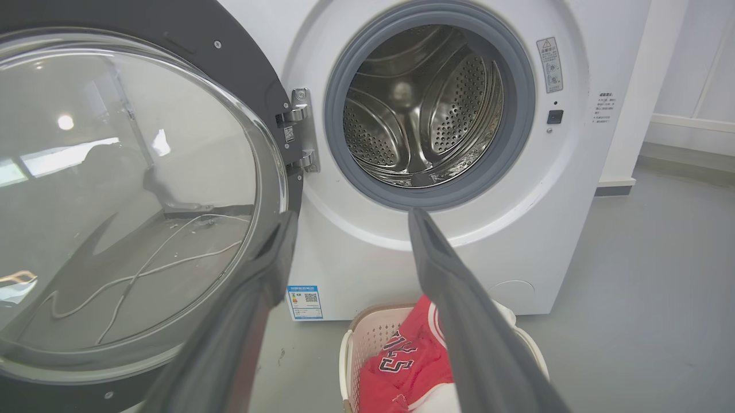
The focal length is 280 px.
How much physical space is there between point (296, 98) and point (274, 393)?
0.570m

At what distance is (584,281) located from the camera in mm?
759

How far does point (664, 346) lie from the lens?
56.8 cm

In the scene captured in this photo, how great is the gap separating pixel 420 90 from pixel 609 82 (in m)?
0.469

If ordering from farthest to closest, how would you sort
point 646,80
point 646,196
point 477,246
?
point 646,196 → point 646,80 → point 477,246

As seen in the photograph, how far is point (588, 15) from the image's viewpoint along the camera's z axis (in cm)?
36.7

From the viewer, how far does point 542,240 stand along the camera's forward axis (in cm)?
54.3

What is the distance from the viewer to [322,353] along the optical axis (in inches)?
24.85

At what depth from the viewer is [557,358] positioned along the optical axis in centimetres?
57.8

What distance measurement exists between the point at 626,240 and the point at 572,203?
0.628m

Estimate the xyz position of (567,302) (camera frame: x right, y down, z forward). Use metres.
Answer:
(0.516, 0.261, 0.703)

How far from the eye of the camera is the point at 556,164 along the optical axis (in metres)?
0.483

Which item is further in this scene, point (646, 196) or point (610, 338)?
point (646, 196)

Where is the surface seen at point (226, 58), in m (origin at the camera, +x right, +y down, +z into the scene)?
(-0.156, -0.160, 0.313)

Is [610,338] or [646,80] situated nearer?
[610,338]

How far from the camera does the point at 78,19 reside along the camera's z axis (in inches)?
8.27

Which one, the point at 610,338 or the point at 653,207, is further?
the point at 653,207

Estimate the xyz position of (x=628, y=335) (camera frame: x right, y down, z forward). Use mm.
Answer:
(596, 306, 603)

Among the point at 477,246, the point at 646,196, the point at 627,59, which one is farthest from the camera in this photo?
the point at 646,196

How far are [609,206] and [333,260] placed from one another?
3.732 feet

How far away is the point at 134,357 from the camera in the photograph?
252 millimetres

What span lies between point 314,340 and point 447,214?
428 mm

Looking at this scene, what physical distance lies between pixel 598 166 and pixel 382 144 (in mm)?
533
